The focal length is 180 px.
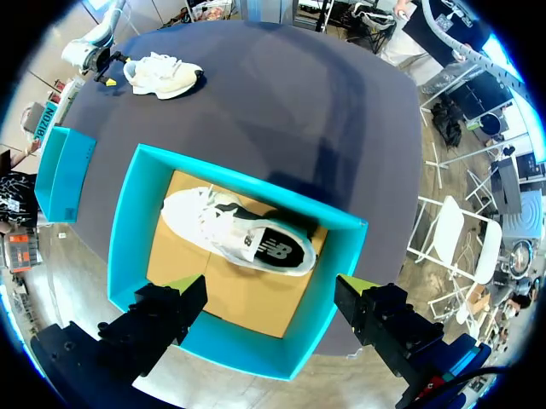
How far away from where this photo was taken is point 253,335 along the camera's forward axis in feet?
1.05

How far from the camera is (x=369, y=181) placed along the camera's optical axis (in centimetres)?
36.8

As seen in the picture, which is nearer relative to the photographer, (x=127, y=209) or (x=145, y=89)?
(x=127, y=209)

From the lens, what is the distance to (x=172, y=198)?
294 mm

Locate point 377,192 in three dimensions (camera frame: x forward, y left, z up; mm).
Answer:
(367, -246, 38)

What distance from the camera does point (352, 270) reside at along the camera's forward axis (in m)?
0.22

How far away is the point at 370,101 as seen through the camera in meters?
0.38

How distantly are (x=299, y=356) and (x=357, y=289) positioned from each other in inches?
9.43

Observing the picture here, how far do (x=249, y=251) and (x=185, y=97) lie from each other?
42.8 centimetres

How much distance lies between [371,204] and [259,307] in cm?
33.5

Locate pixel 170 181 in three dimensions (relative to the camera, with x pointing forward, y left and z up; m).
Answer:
(0.353, 0.225, 0.061)

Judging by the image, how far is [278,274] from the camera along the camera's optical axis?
34.8 cm

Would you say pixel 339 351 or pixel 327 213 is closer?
pixel 327 213

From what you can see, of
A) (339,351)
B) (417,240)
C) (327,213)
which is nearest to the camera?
(327,213)

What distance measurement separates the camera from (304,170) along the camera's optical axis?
1.201 ft

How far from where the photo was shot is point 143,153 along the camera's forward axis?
23.7 centimetres

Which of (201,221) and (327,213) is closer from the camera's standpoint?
(327,213)

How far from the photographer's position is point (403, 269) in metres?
1.12

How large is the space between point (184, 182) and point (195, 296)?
0.32 m

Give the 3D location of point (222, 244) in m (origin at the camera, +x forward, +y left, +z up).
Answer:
(0.254, 0.072, -0.053)

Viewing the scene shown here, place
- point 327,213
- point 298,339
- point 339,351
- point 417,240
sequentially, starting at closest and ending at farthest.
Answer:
point 327,213 < point 298,339 < point 339,351 < point 417,240

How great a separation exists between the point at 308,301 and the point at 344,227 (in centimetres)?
15.6

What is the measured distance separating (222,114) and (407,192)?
0.50 meters
